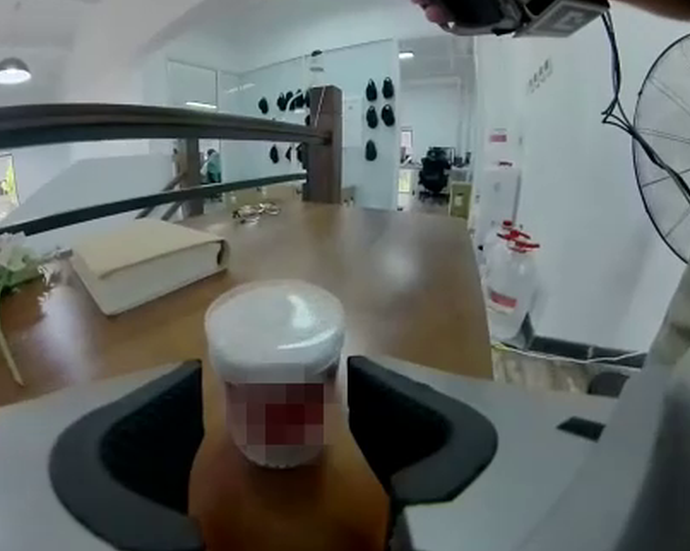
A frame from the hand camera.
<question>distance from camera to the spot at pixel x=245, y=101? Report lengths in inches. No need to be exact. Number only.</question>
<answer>127</answer>
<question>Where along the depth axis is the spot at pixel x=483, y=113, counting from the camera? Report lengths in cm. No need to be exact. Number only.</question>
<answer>239</answer>
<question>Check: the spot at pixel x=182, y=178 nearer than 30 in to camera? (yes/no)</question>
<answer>no</answer>
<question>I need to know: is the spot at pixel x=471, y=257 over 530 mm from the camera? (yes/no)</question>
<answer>no</answer>
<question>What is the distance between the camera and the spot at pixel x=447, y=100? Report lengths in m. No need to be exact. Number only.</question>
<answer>5.22</answer>
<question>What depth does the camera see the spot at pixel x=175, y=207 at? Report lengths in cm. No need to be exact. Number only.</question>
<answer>181</answer>
